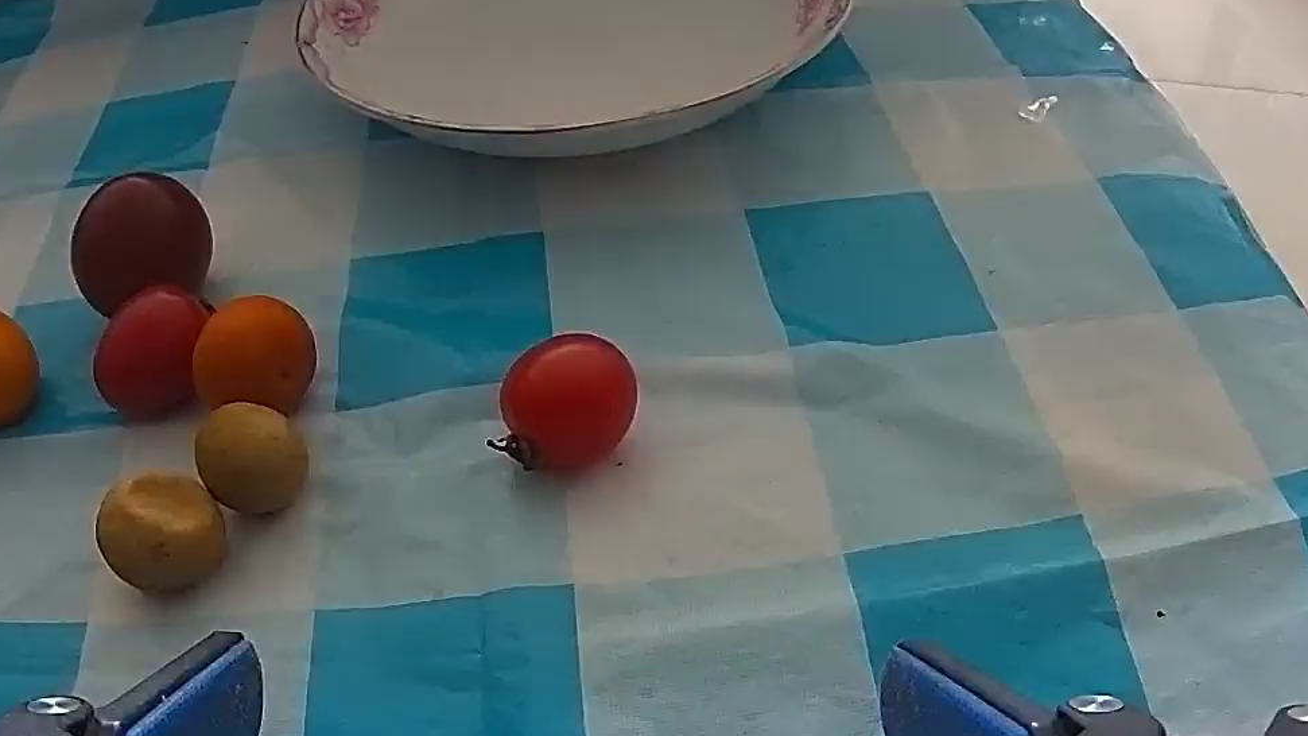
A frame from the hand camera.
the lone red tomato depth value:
8 inches
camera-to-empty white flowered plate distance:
13 inches
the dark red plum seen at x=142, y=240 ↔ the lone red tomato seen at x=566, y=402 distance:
5 inches
